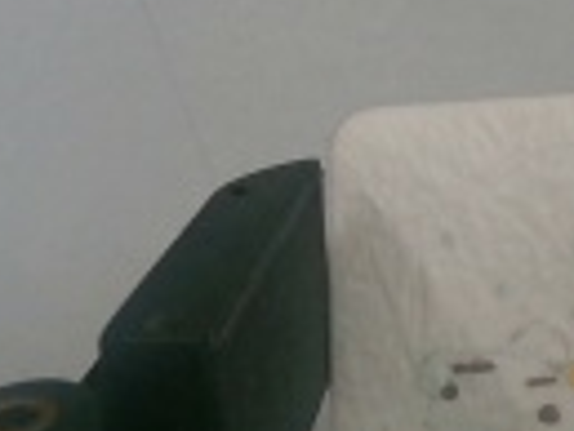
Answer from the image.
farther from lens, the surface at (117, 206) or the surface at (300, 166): the surface at (117, 206)
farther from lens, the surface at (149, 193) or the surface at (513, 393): the surface at (149, 193)
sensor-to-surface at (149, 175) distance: 20.9 cm
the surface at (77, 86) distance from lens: 22.8 cm
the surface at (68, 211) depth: 20.8 cm
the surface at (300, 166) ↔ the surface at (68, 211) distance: 11.7 cm
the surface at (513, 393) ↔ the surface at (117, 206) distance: 13.4 cm
